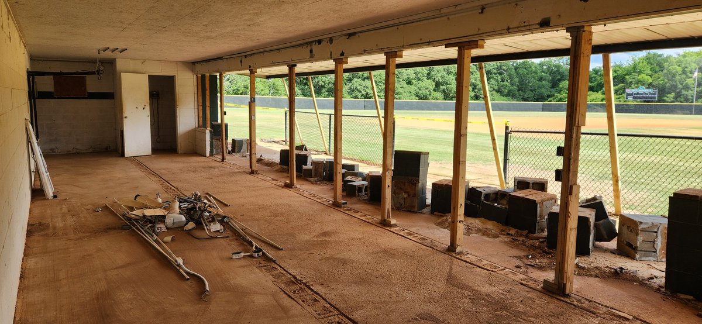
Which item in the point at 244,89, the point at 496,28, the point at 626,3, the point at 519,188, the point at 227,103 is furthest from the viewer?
the point at 244,89

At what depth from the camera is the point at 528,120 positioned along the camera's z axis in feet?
74.3

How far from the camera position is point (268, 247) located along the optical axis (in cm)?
533

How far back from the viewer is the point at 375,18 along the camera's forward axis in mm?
5461

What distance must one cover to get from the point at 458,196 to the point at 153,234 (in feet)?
12.8

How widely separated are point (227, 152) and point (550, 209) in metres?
11.2

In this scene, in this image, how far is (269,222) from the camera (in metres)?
6.37

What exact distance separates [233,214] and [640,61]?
1667 cm

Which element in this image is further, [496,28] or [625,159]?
[625,159]

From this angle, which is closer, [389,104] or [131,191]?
[389,104]

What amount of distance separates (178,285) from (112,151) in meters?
11.9

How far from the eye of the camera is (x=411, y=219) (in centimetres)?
675

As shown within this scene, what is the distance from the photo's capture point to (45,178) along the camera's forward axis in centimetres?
768

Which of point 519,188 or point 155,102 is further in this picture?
point 155,102

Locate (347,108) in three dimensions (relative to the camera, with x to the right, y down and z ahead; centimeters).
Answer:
(-24, -339, 2730)

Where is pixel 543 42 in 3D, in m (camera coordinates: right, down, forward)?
(2.51, -1.56, 5.63)

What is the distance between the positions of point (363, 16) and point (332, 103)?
67.5 feet

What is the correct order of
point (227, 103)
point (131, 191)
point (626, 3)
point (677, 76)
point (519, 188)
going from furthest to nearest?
point (227, 103), point (677, 76), point (131, 191), point (519, 188), point (626, 3)

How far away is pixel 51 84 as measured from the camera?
13.1m

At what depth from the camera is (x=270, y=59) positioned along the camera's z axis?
910cm

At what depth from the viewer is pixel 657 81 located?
56.2ft

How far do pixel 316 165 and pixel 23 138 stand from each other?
5350mm

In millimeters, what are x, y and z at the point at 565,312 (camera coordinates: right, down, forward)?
(1859, 1301, 3736)
